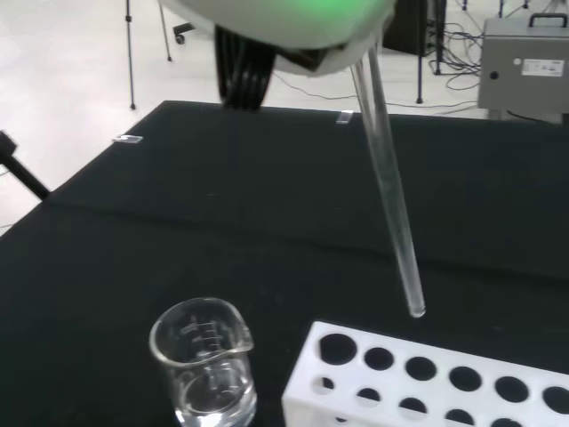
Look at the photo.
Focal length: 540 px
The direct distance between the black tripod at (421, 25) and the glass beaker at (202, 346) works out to 282cm.
